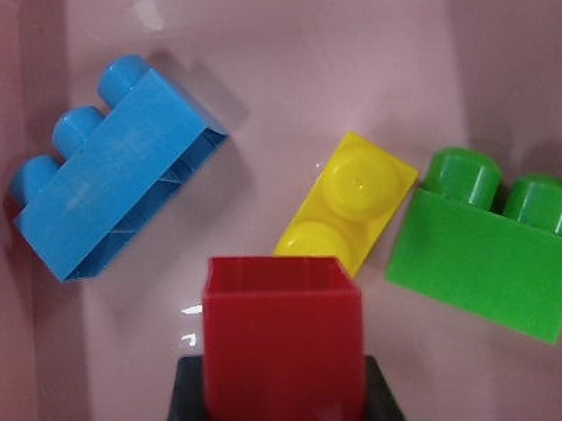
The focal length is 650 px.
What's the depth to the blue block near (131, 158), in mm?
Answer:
273 millimetres
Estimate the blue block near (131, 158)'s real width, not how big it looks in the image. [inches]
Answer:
2.3 inches
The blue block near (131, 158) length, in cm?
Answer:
9.4 centimetres
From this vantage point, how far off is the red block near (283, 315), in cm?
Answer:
13.7 centimetres
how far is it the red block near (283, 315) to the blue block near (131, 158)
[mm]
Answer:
150 millimetres
